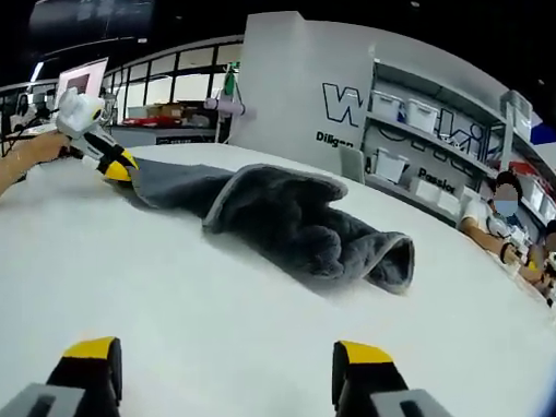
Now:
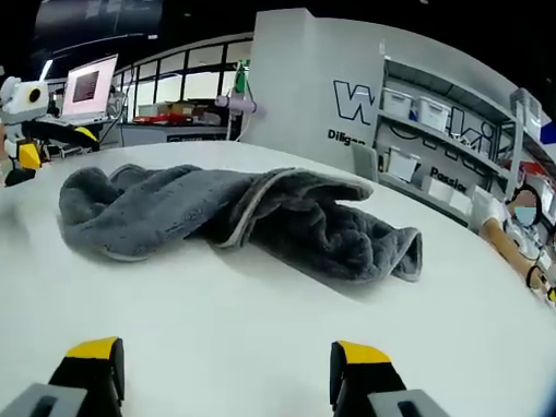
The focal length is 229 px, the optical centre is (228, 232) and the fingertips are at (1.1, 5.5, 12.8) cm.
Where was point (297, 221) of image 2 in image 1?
[273, 220]
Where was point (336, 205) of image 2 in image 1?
[323, 208]
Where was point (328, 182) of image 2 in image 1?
[293, 177]
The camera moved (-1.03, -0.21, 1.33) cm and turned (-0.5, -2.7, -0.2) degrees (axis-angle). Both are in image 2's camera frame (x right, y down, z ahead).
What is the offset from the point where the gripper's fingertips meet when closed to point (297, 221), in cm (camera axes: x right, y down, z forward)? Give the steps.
In image 1: (273, 220)
Lens distortion: small
With the camera's turn undone = (273, 220) rotated by (0.5, 2.7, 0.2) degrees = (284, 218)
Shift in x = 284 - 297 = -13 px
Pixels from centre = 284 - 228 = 56 px
Depth = (focal length * move right - pixels from centre * move ahead) / shift = (229 * (-1.03) - 56 * 1.33) / (-13) = (-235.87 - 74.48) / (-13) = -310.35 / (-13) = 23.9 cm
Right of the camera: about 7.4 cm
Down from the camera: about -1.2 cm
From the fingertips = (right, down, depth) - fingertips = (7.4, -1.2, 23.9) - (1.1, 5.5, 12.8) = (6.3, -6.7, 11.1) cm
Is that point where the fingertips would close? no
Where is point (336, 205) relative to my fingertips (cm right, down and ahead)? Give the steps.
In image 1: (323, 208)
Lens distortion: small
With the camera's turn undone = (323, 208) rotated by (0.5, 2.7, 0.2) degrees = (336, 206)
Shift in y = 206 - 205 = 1 px, too small to triangulate
Estimated depth: about 25.2 cm
Right of the camera: about 13.0 cm
Down from the camera: about -3.2 cm
From the fingertips = (right, down, depth) - fingertips = (13.0, -3.2, 25.2) - (1.1, 5.5, 12.8) = (11.9, -8.7, 12.4) cm
Is that point where the fingertips would close? no
